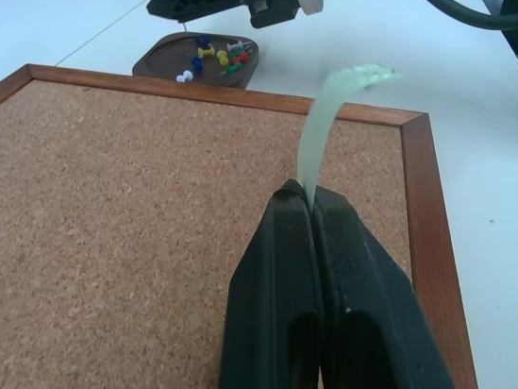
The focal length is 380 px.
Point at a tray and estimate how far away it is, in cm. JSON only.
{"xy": [160, 65], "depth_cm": 28.7}
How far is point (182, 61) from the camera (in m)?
0.291
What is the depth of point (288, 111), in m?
0.237
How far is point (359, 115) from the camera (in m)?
0.232
